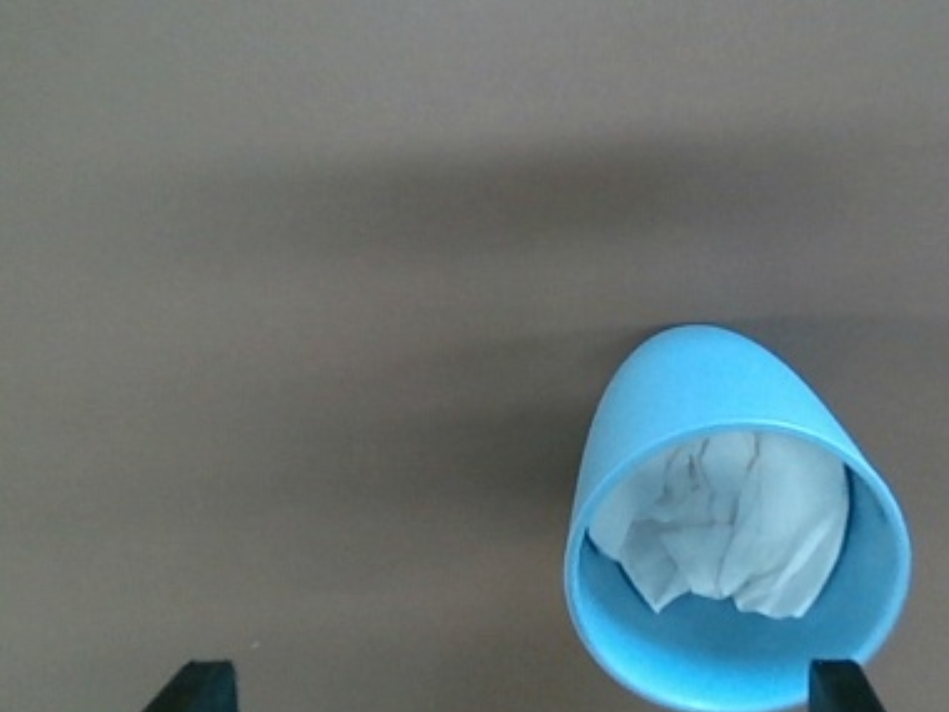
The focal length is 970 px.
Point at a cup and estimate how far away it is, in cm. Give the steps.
Location: (698, 655)
Edge pixels: (579, 633), (845, 434)
Size in pixels = √((845 - 579)² + (633 - 434)²) = 332 px
Actual size ≈ 7.9 cm
Depth = focal length · actual size / size in pixels = 970 · 7.9 / 332 = 23.1 cm
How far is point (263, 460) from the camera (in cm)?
32.7
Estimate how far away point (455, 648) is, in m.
0.35
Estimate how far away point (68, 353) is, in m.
0.32
